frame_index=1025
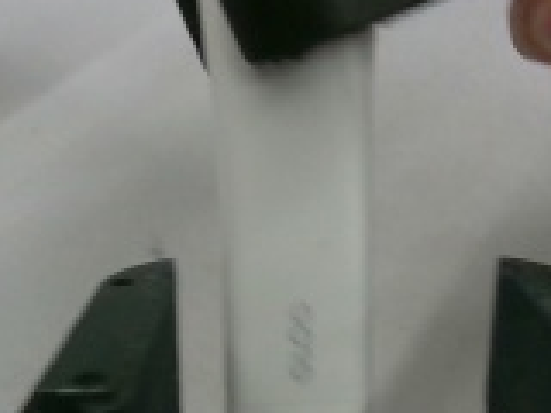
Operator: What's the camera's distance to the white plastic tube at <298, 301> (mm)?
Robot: I'd say 109 millimetres.
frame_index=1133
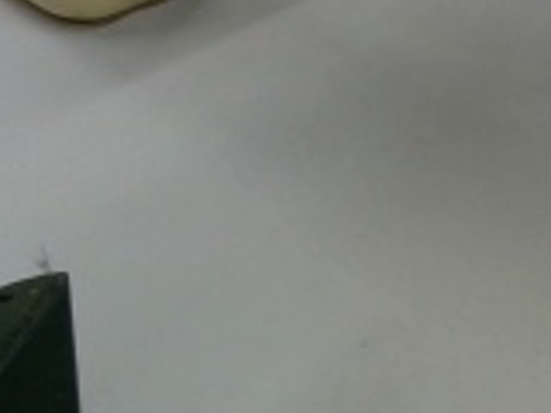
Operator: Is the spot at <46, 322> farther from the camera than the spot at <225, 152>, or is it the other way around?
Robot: It's the spot at <225, 152>.
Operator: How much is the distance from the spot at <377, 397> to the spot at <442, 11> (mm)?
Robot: I'd say 203 millimetres.
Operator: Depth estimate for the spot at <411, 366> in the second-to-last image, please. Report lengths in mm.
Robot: Approximately 191 millimetres.
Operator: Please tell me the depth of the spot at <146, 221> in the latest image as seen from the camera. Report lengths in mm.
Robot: The camera is 217 millimetres from the spot at <146, 221> in the latest image.
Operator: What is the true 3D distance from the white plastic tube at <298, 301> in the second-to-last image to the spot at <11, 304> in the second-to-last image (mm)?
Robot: Roughly 111 millimetres.
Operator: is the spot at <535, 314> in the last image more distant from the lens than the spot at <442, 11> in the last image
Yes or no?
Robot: No
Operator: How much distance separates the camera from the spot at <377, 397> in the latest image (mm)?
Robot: Maybe 181 millimetres.
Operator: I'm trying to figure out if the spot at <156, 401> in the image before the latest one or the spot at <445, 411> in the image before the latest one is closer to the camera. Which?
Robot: The spot at <156, 401> in the image before the latest one is closest.
